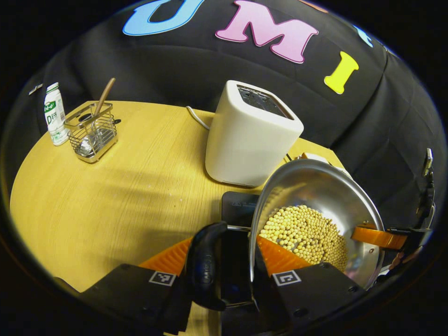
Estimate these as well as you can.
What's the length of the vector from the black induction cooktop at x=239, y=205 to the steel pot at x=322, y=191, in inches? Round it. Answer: It comes to 6 inches.
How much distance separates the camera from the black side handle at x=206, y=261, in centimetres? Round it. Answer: It's roughly 8 centimetres from the lens.
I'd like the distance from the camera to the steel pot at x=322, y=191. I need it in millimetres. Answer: Roughly 218 millimetres from the viewpoint.
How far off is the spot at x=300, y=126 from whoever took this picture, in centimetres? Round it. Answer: I'd estimate 19 centimetres.
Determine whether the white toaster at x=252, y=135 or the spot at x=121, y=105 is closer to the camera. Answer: The white toaster at x=252, y=135, by the look of it.
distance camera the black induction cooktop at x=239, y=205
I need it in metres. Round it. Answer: Close to 0.18 metres.
